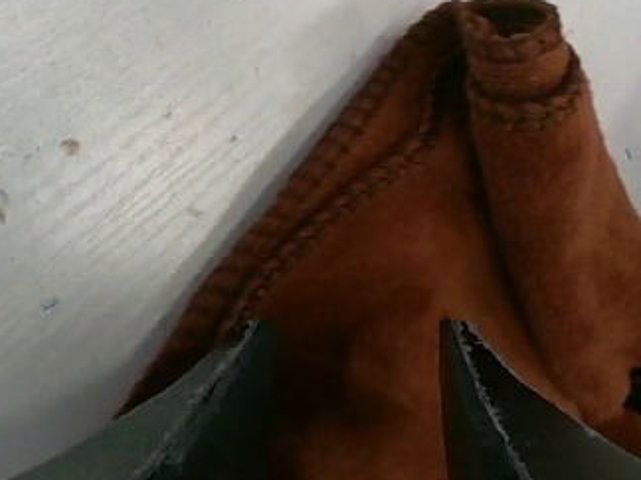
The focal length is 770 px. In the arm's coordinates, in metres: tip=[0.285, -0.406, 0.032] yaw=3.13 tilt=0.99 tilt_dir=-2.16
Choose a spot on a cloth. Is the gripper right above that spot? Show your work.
Cloth: at (459, 194)
Where the gripper would land: (308, 312)
Gap right in the picture: about 0.043 m
Gap up in the picture: about 0.022 m
Picture right, in the arm's axes = (cos(yaw), sin(yaw)) = (cos(3.13), sin(3.13)) = (-1.000, 0.012)
Picture up, in the arm's axes = (-sin(yaw), cos(yaw)) = (-0.012, -1.000)
Move = gap right * picture right + gap up * picture up = 0.043 * (-1.000, 0.012) + 0.022 * (-0.012, -1.000) = (-0.043, -0.021) m
Target = tip + move = (0.285, -0.406) + (-0.043, -0.021) = (0.242, -0.427) m
Distance to move = sqrt((-0.043)^2 + (-0.021)^2) = 0.048 m
Lined up (within 0.02 m)? 0.048 >= 0.02, so no
